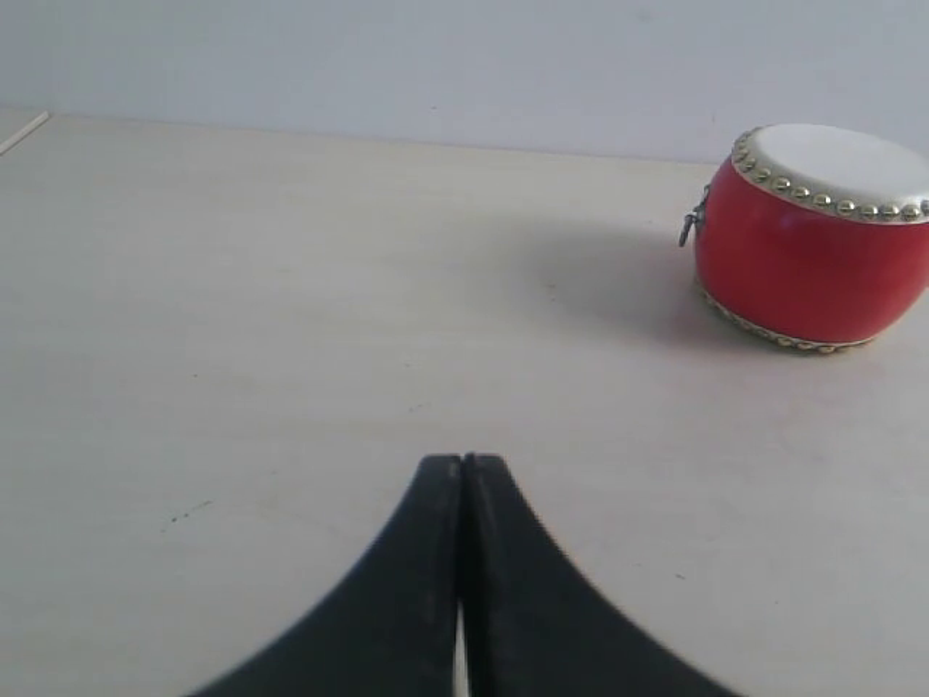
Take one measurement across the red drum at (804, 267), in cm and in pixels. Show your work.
Real size: about 14.2 cm
Edges: (804, 125), (804, 349)
Size in pixels = 349 - 125 = 224 px
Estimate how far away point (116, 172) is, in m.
0.589
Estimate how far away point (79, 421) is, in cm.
36.4
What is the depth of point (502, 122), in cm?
66.6
